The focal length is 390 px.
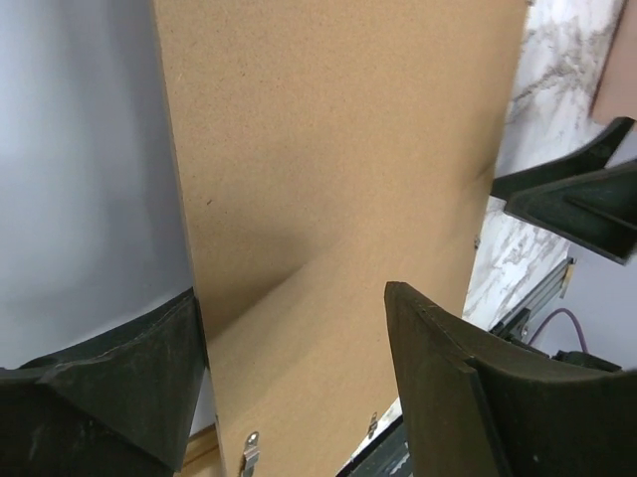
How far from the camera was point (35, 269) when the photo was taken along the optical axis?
0.407ft

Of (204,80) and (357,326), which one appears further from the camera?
(357,326)

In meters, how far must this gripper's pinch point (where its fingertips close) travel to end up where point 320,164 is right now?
0.052

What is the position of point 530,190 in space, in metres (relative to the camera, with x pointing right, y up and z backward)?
(0.145, 0.037, -0.268)

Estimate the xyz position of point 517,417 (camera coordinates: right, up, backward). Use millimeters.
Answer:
(28, -25, -54)

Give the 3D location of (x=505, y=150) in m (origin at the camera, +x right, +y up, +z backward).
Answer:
(0.169, 0.085, -0.355)

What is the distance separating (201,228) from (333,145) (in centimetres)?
6.7

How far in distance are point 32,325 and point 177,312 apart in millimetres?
62

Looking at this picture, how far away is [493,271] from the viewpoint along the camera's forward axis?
45.1cm

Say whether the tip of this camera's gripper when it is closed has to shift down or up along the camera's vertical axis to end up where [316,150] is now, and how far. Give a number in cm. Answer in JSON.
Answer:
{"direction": "up", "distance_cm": 5.5}

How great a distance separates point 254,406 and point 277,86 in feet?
0.439

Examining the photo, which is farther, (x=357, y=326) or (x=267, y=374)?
(x=357, y=326)

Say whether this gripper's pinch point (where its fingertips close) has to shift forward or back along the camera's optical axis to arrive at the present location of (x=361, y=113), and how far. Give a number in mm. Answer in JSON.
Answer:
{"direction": "forward", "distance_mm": 20}

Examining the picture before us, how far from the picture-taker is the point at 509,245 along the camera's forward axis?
0.461 metres

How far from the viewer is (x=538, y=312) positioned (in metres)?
0.705

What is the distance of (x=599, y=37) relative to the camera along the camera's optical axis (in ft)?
1.405

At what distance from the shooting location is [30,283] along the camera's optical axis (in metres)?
0.125

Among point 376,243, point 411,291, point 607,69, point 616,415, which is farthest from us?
point 607,69

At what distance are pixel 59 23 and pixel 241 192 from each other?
68mm

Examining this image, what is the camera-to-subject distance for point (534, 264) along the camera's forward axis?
57.6 centimetres

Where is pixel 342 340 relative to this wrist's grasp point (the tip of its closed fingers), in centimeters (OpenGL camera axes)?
(1.9, -3.6, -7.2)

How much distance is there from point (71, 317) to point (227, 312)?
55 mm

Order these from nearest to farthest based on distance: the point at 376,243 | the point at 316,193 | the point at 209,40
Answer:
the point at 209,40 < the point at 316,193 < the point at 376,243

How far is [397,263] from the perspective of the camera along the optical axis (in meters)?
0.246

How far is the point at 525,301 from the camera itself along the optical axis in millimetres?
618

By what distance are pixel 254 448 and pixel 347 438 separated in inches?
4.80
